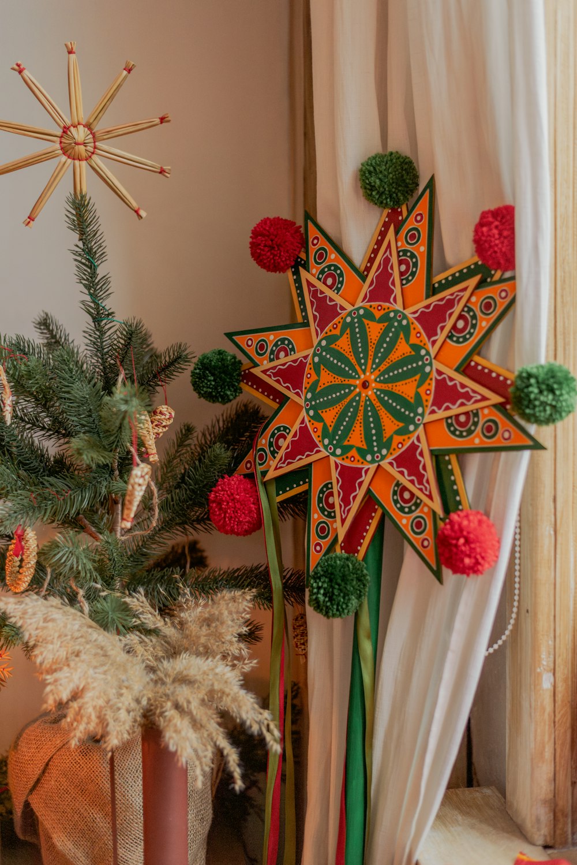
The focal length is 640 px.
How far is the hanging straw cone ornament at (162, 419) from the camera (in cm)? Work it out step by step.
Edges: (160, 406), (160, 437)
Physical size ≈ 4.4 cm
Apparent size = 437 − 406 = 31 px
Distance from the camera = focal length × physical size ÷ apparent size = 640 × 4.4 ÷ 31 = 90.8 cm
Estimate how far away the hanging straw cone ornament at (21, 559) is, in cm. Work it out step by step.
Edges: (27, 527), (15, 592)
Physical size ≈ 8.6 cm
Apparent size = √((27 − 15)² + (592 − 527)²) = 66 px
Distance from the camera = focal length × physical size ÷ apparent size = 640 × 8.6 ÷ 66 = 83.4 cm
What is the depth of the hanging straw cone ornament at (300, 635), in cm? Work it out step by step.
Edges: (299, 612), (301, 656)
Physical size ≈ 7.3 cm
Apparent size = √((301 − 299)² + (656 − 612)²) = 44 px
Distance from the camera = focal length × physical size ÷ apparent size = 640 × 7.3 ÷ 44 = 106.2 cm
